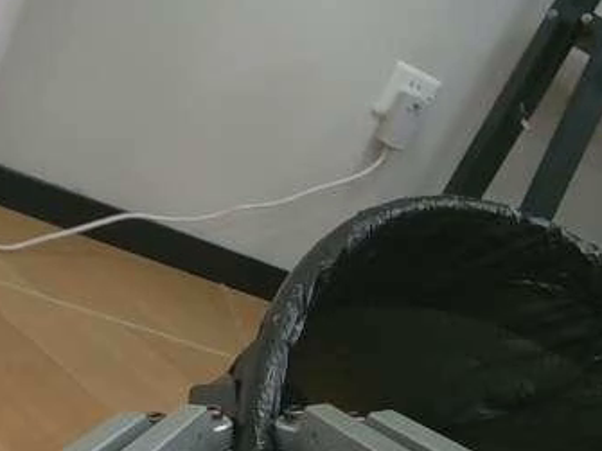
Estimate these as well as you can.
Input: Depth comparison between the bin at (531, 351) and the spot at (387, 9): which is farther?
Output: the spot at (387, 9)
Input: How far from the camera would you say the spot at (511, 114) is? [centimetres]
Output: ~102.3 centimetres
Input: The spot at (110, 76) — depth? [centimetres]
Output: ~98.6 centimetres
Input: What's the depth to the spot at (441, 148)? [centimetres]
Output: ~117.5 centimetres
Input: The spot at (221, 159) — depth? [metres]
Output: ~1.079 metres
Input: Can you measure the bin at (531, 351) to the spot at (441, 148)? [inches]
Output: ~35.8 inches
